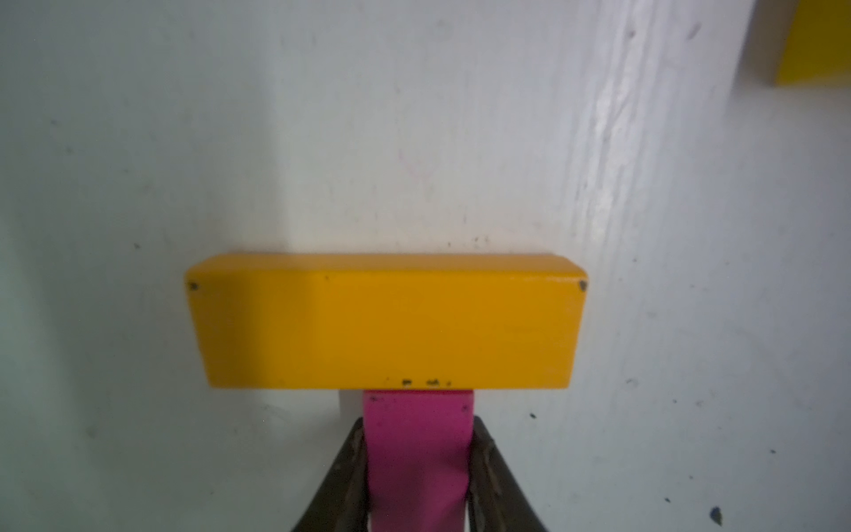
> where's the orange block at <387, 322> from the tool tip, lateral vertical and depth
Reply in plain English.
The fingertips will meet the orange block at <387, 322> after a gripper-frame move of 0.3 inches left, 1.8 inches up and 0.2 inches back.
> What is the current distance between the fingertips and the pink block at <416, 464>? Reply in plain English.
The separation between the fingertips and the pink block at <416, 464> measures 0.6 inches.
